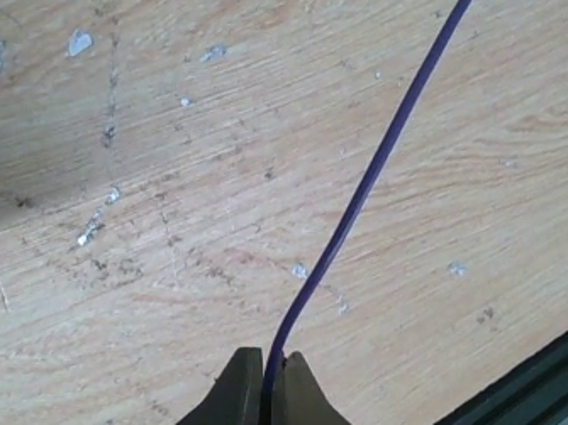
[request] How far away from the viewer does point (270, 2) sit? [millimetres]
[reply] 202 millimetres
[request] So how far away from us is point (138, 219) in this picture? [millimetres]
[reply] 195 millimetres
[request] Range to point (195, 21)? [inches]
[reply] 7.5 inches
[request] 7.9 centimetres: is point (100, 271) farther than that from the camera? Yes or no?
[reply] Yes
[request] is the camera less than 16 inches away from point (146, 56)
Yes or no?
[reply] Yes
